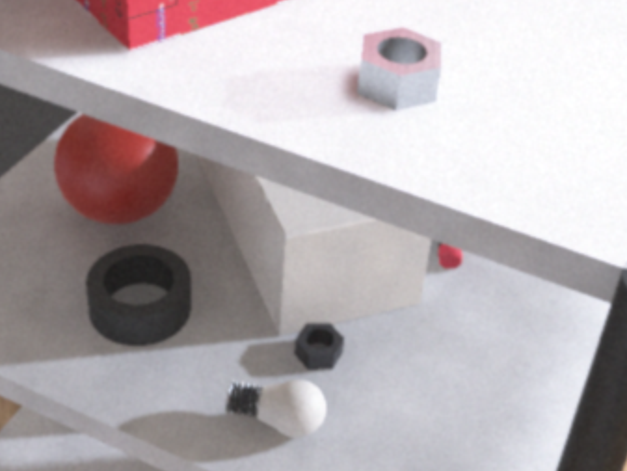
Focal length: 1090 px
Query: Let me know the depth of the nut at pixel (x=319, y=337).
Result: 0.499m
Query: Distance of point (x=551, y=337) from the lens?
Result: 0.513m
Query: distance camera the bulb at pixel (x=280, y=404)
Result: 0.449m
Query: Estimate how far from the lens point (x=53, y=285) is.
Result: 0.519m
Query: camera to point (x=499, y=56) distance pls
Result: 0.369m
